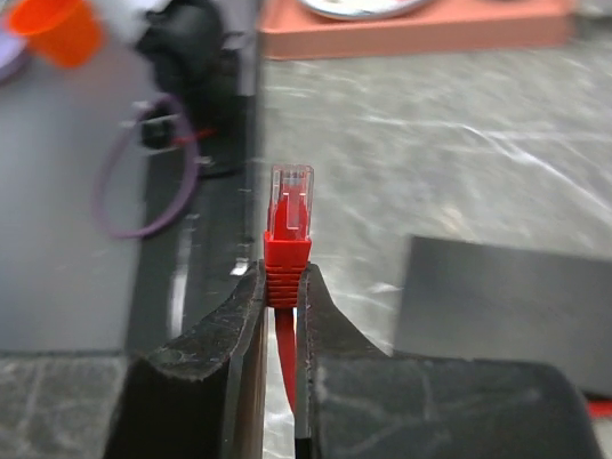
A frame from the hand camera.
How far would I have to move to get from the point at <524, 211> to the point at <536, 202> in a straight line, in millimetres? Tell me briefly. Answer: As the crow flies, the point at <524, 211> to the point at <536, 202> is 14 millimetres.
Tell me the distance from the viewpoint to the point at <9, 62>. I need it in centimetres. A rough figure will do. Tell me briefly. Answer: The point at <9, 62> has a depth from the camera of 67 centimetres.
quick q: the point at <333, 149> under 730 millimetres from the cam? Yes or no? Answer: Yes
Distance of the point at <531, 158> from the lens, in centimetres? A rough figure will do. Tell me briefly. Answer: The z-distance from the camera to the point at <531, 158> is 42 centimetres.
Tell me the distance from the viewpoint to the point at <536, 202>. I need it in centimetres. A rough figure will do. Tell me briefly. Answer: From where the picture was taken, the point at <536, 202> is about 40 centimetres away.
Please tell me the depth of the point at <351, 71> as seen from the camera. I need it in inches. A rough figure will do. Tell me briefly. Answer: Along the camera's viewing axis, the point at <351, 71> is 21 inches out.
